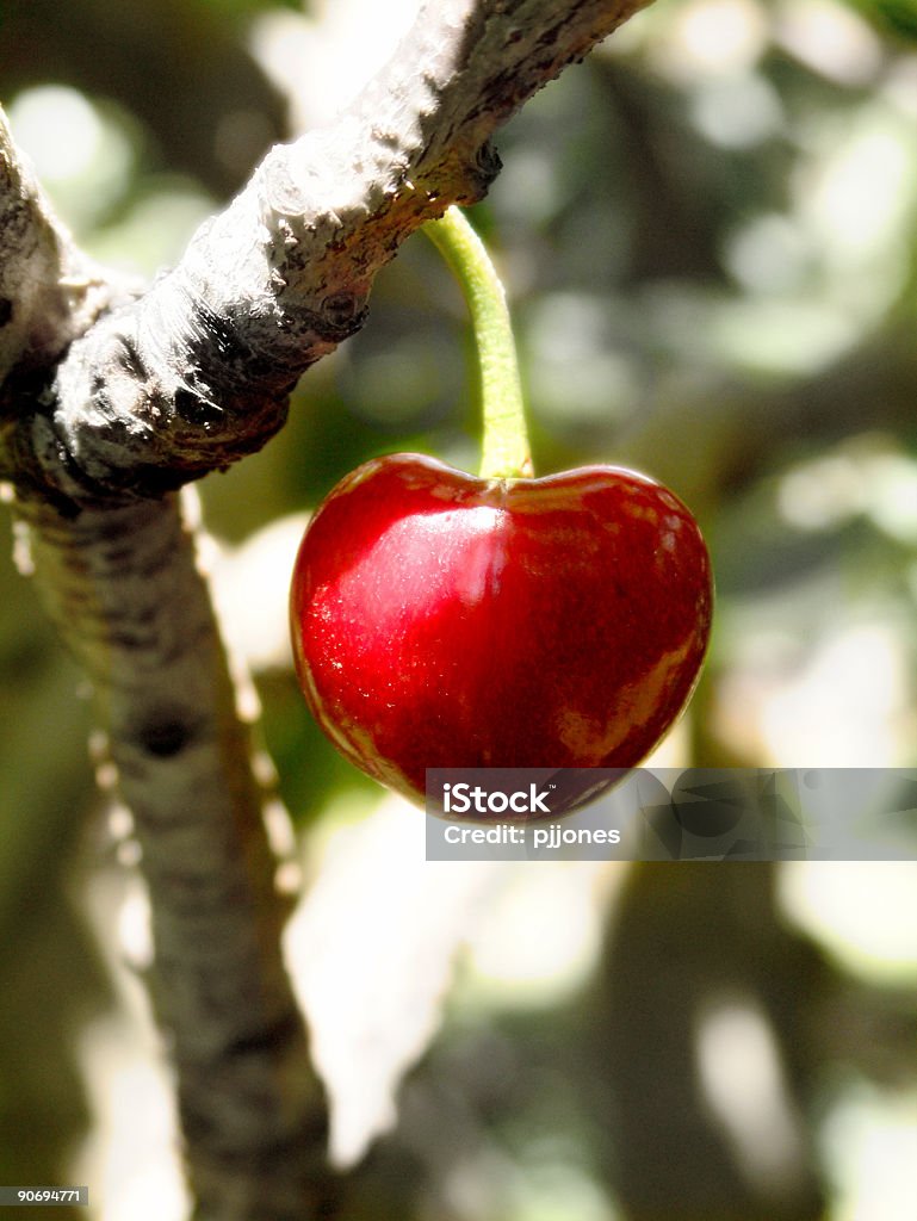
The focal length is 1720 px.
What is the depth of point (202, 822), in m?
0.127
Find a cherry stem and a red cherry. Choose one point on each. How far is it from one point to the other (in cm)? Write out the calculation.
Cherry stem: at (490, 347), depth ~ 10.0 cm
Red cherry: at (496, 619), depth ~ 9.7 cm
Gap across the image ~ 1.6 cm
Depth gap = 10.0 - 9.7 = 0.3 cm
Straight-line distance = sqrt(gap across the image**2 + depth gap**2) = sqrt(1.6**2 + 0.3**2) = 1.6 cm
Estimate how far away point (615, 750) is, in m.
0.101
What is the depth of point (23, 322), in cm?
9.9
